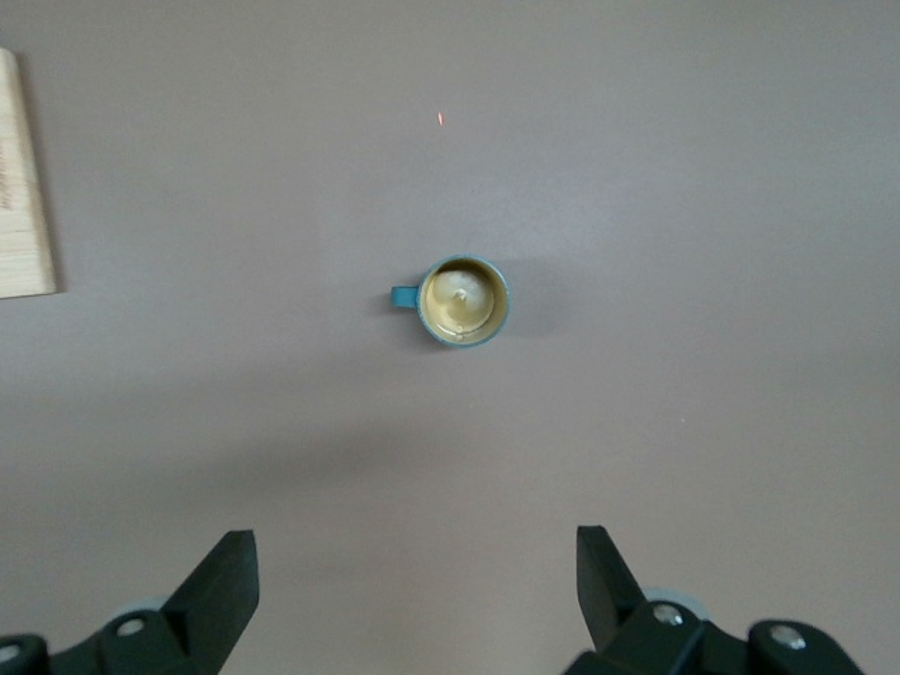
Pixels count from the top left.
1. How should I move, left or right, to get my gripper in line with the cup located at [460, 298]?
Right.
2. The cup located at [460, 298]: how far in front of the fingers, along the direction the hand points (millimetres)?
419 mm.
